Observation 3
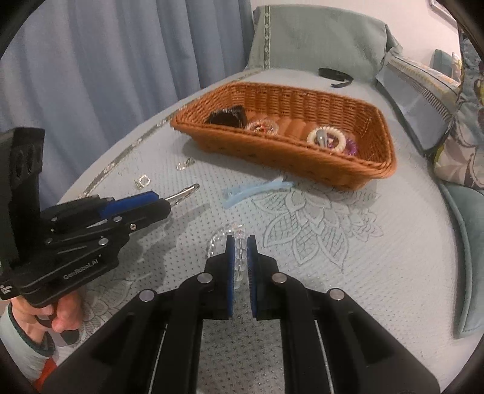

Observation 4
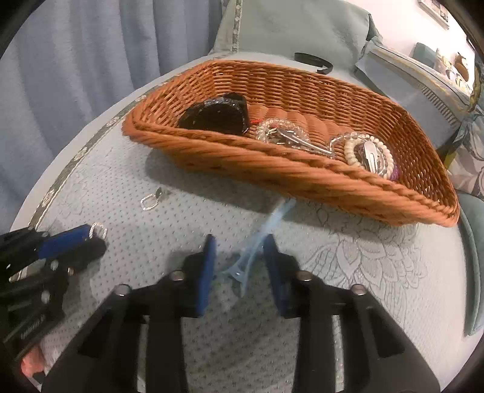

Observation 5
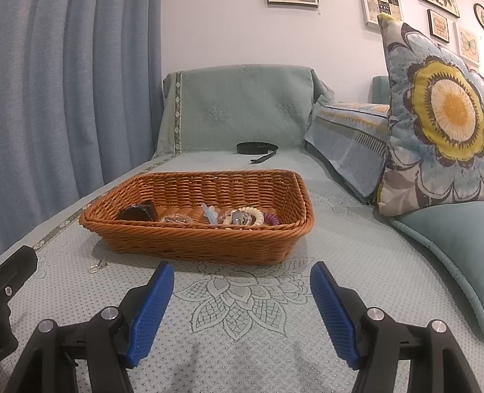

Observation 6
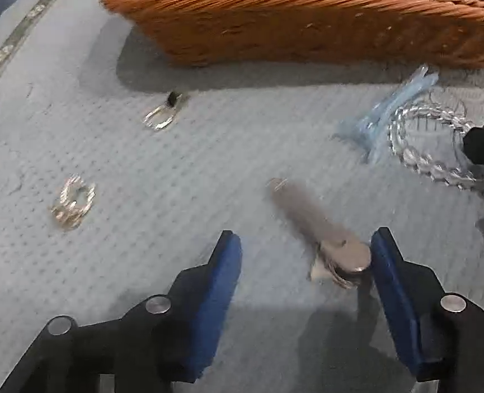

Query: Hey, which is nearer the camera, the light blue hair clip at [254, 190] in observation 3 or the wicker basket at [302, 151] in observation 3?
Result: The wicker basket.
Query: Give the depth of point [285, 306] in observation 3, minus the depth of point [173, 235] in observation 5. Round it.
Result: -7 inches.
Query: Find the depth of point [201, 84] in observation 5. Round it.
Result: 44 inches.
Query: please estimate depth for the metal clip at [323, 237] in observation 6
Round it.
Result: 5 inches.
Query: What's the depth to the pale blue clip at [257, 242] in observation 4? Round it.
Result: 5 inches.
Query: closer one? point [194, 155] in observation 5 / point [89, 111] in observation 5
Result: Point [89, 111] in observation 5.
